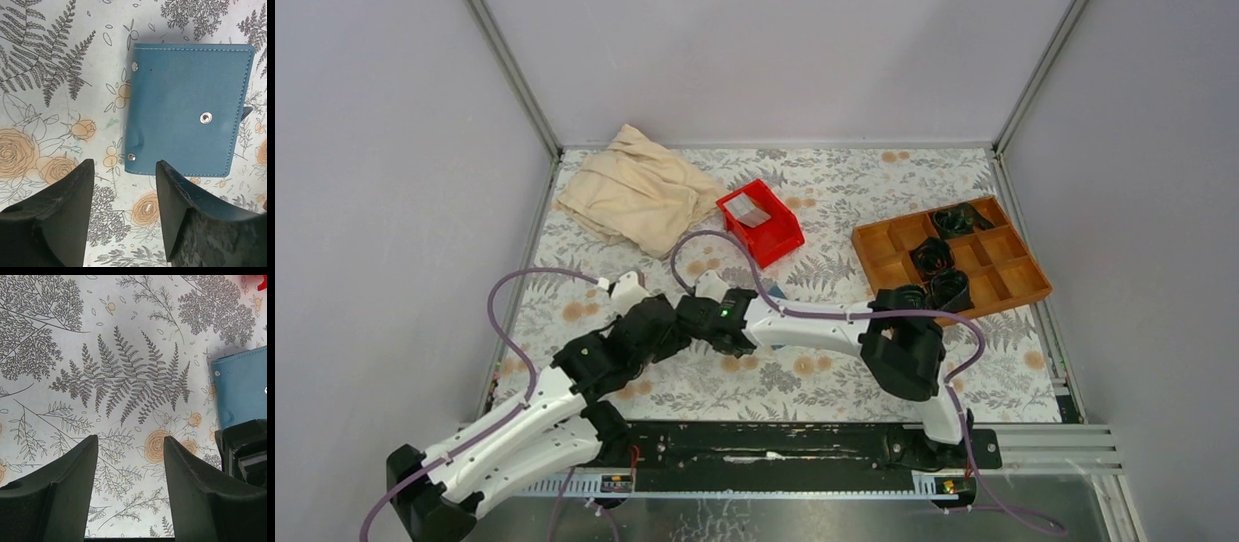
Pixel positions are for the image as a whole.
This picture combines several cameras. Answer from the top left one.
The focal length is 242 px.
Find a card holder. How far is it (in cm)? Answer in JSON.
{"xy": [188, 112], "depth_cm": 18.1}
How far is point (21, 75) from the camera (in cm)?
15.5
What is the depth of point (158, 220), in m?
0.262
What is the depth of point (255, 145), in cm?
27.9
